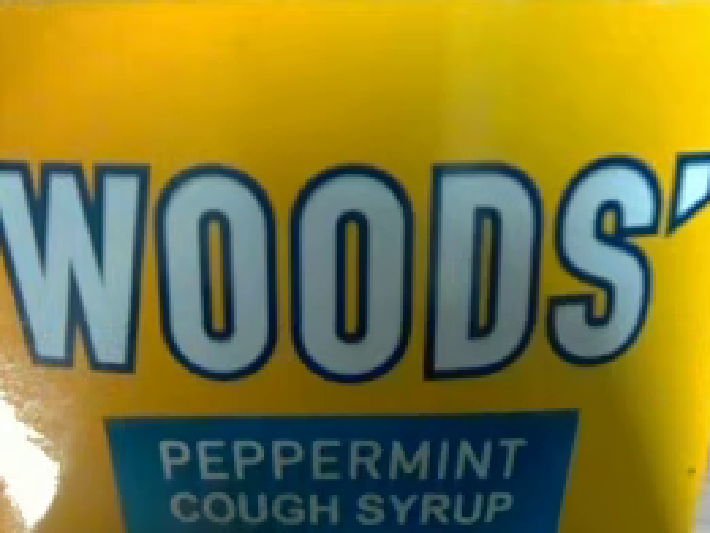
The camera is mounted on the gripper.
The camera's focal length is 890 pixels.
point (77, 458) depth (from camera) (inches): 2.5
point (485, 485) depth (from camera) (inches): 2.5
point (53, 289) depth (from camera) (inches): 2.3
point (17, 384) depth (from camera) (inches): 2.4
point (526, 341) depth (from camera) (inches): 2.4
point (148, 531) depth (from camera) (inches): 2.5
